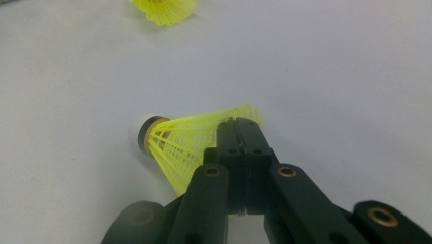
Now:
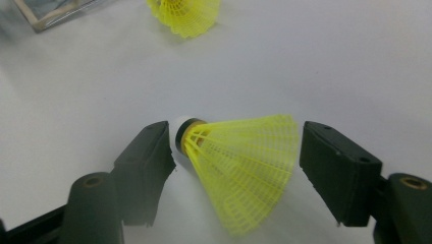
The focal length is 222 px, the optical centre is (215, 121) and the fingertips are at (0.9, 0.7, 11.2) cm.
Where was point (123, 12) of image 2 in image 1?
out of view
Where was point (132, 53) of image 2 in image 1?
[103, 37]
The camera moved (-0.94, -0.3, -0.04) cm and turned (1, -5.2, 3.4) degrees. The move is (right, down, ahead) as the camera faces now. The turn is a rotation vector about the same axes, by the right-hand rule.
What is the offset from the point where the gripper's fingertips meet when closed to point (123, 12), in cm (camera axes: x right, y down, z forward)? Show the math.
Same point in image 1: out of view, so can't triangulate
Depth ~ 28.9 cm
Right of the camera ~ -12.1 cm
Down from the camera ~ -14.3 cm
Offset = (right, down, depth) - fingertips = (-12.1, -14.3, 28.9) - (0.9, 0.7, 11.2) = (-13.0, -15.0, 17.7) cm
Would the fingertips close on that exact spot? no
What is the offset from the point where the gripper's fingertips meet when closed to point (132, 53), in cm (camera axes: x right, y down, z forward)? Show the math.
Same point in image 1: (103, 37)
Lens distortion: small
Corrected for the turn = (103, 37) rotated by (-1, 5.2, -3.4) degrees = (123, 51)
Parallax in x = 123 - 132 = -9 px, too small to triangulate
Depth ~ 23.8 cm
Right of the camera = (x - centre x) * depth / focal length = (132 - 215) * 23.8 / 222 = -8.9 cm
Down from the camera = (y - centre y) * depth / focal length = (53 - 121) * 23.8 / 222 = -7.3 cm
Offset = (right, down, depth) - fingertips = (-8.9, -7.3, 23.8) - (0.9, 0.7, 11.2) = (-9.8, -8.0, 12.6) cm
Would the fingertips close on that exact spot? no
